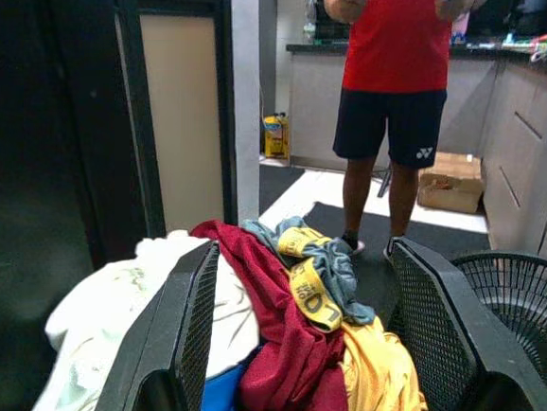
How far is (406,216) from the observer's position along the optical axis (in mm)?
1530

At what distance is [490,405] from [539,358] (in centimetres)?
63.8

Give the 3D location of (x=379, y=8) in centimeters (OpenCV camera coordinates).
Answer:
(32.5, -60.6, 119.2)

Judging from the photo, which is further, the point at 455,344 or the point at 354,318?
the point at 354,318

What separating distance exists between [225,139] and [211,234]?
2.743 ft

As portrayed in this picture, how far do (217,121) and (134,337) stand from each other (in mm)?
1219

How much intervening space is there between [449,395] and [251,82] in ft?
4.536

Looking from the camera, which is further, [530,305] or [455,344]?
[530,305]

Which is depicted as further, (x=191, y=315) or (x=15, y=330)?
(x=15, y=330)

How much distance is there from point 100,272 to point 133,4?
2.246ft

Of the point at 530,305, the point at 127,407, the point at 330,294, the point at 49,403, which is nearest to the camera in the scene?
the point at 127,407

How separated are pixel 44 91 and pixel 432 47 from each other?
1.159 m

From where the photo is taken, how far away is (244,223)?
18.19 inches

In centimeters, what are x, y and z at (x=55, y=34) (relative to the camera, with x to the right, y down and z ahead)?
(-24.2, -18.9, 42.3)

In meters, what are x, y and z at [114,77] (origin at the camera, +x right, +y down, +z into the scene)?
(-0.217, -0.174, 0.520)

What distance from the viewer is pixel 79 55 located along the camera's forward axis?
1.514 feet

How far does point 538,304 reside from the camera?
57.5 centimetres

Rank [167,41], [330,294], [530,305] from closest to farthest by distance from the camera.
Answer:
[330,294] → [530,305] → [167,41]

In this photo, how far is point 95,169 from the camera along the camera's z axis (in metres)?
0.511

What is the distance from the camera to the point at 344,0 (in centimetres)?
118.0

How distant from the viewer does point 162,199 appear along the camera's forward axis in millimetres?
1105

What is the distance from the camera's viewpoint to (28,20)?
0.386m

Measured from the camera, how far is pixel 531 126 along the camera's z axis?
1.387 metres
